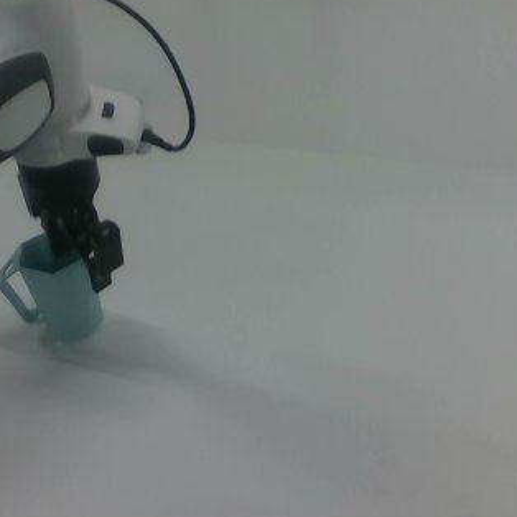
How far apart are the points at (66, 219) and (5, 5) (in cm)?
25.3
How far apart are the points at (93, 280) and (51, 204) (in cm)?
10.8
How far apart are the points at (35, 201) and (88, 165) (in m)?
0.062
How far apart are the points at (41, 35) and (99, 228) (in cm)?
21.2
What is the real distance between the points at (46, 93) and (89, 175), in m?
0.141
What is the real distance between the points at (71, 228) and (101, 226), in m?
0.040
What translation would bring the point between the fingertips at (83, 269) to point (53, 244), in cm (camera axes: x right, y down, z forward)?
-3.1, -2.6, 0.4
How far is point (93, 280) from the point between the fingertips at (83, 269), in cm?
4.6
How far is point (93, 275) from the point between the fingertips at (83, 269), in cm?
4.9
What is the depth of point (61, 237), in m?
1.053
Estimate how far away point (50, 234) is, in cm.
103.9
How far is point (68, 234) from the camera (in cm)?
97.1
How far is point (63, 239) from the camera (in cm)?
105.6
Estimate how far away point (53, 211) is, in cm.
99.0
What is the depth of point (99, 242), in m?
0.936
